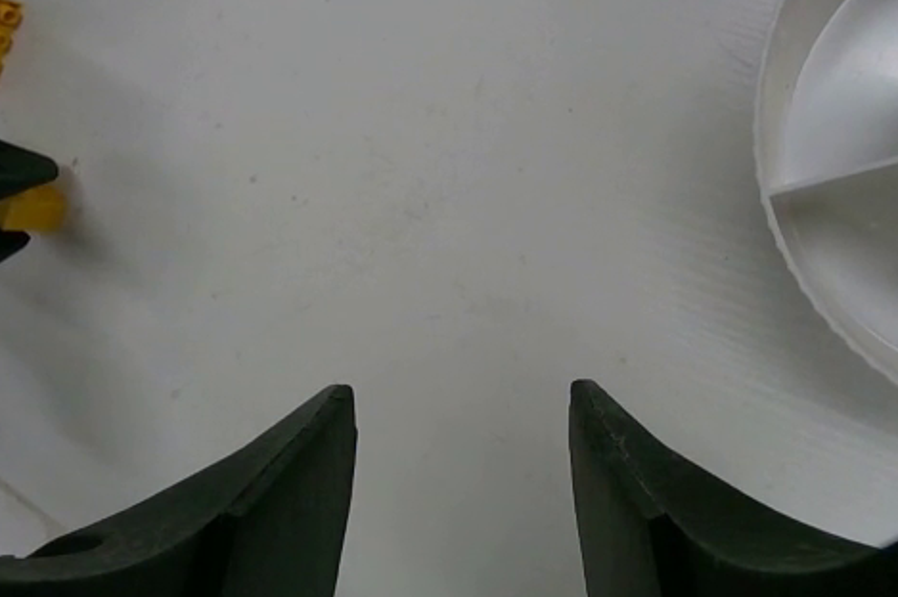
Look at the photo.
- the wedges @ column 868, row 87 lateral side vs the fingertips: right
- forward distance from fingertips along the tool axis to the wedges @ column 868, row 87: 12 cm
